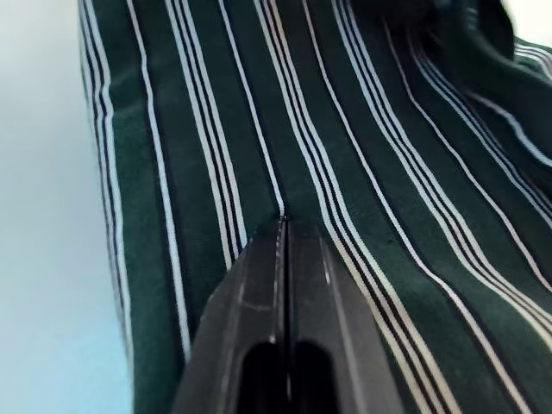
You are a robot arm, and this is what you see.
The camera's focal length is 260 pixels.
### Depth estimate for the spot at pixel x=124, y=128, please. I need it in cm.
roughly 10.4 centimetres

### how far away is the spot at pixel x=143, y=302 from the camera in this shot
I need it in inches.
roughly 3.3 inches

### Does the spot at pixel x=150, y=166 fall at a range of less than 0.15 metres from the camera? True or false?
true

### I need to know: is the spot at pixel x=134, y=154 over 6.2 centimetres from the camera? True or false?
true

